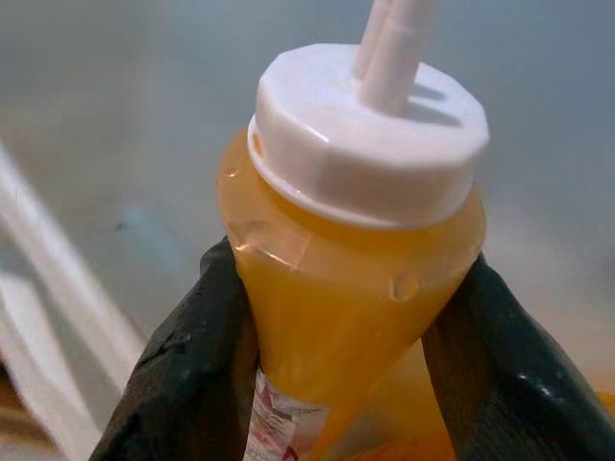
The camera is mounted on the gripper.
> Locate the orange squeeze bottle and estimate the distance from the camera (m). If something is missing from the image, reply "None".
<352, 279>, 0.059 m
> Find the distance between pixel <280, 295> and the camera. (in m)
0.063 m
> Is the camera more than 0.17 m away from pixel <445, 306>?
No
